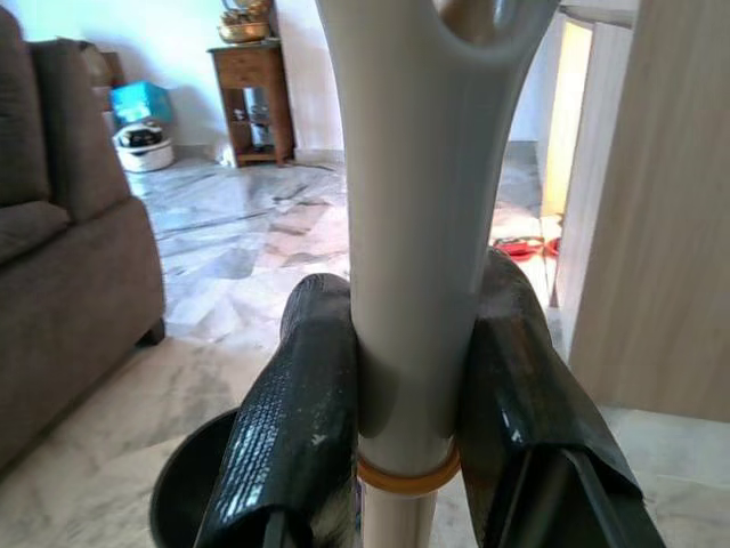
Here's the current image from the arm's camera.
farther target (the white handle located at (416,230), point (727,211)) = point (727,211)
the white handle located at (416,230) / point (361,470) distance (centimeters) = 6
which nearer point (203,368) vs point (700,153) = point (700,153)
foreground pick, point (358,188) vs point (710,223) = point (358,188)
point (400,357) observed depth (centimeters) = 7
measured depth of point (361,470) (centimeters) = 9
